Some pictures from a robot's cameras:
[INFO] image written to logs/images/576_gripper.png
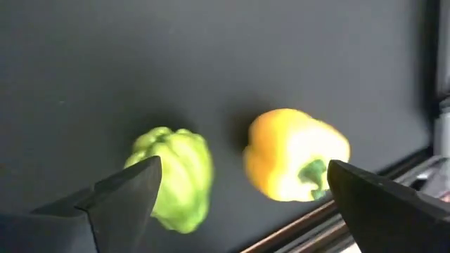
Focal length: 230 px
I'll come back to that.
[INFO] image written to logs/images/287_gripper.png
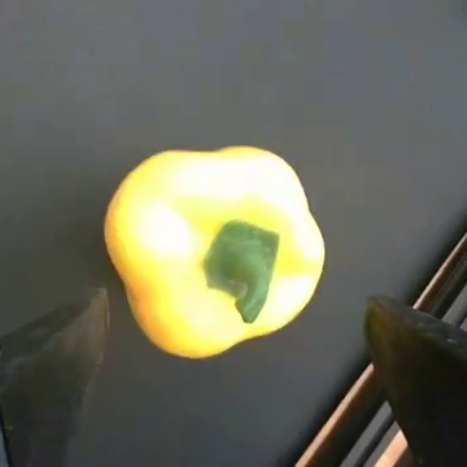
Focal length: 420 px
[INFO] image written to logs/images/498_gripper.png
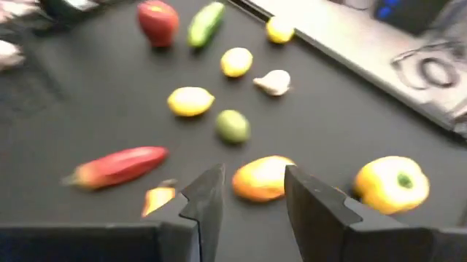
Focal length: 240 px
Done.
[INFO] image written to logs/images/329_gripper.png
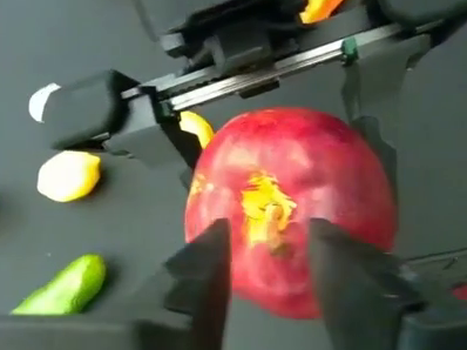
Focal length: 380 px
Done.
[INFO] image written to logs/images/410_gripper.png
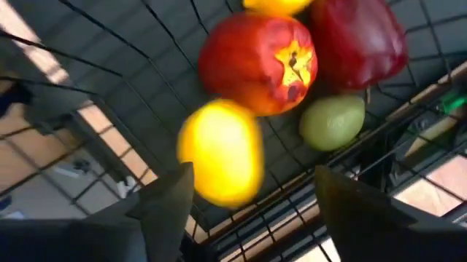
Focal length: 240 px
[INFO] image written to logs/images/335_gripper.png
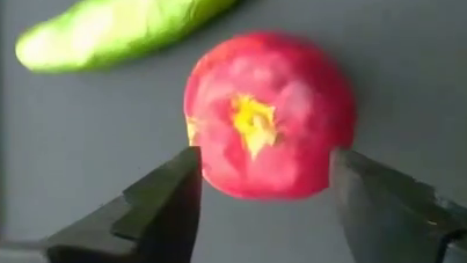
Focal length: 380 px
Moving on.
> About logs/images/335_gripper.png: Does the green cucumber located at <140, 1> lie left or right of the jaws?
Left.
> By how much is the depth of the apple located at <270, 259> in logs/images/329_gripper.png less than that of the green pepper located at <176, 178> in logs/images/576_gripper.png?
3.8 cm.
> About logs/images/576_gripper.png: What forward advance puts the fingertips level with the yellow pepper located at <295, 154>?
5.9 cm.
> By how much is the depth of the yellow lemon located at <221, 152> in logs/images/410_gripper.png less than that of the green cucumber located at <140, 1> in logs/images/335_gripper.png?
5.2 cm.
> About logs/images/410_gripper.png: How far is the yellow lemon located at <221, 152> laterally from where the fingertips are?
1.9 cm to the left.
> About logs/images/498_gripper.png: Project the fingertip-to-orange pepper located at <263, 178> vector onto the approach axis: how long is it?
18.4 cm.
